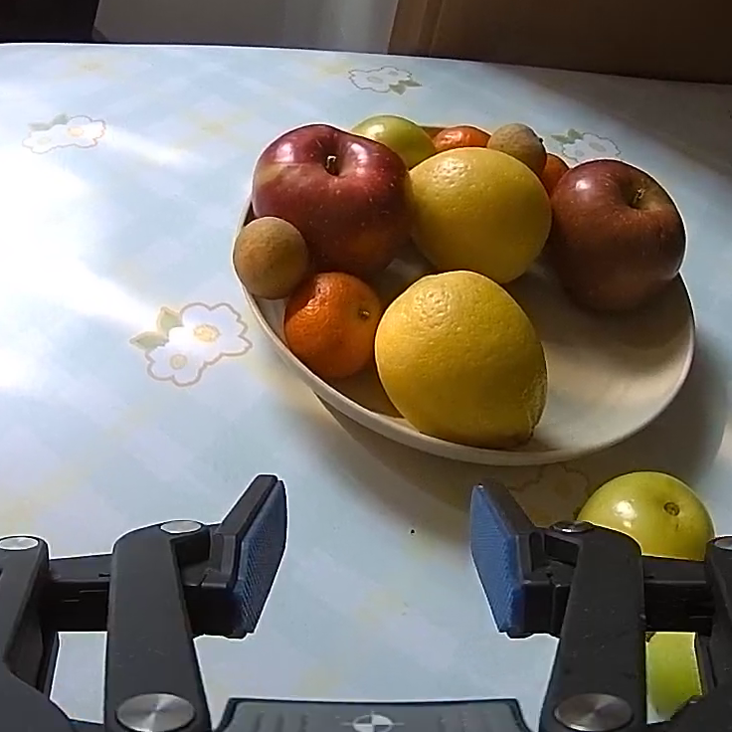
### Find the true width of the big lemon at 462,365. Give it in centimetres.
~5.6 centimetres.

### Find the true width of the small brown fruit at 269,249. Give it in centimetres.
~2.7 centimetres.

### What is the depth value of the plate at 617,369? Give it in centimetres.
~31.0 centimetres.

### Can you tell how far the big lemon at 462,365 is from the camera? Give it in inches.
~9.3 inches.

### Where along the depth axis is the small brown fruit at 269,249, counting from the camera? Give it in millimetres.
~260 millimetres.

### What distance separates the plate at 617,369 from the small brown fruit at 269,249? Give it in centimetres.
~15.7 centimetres.

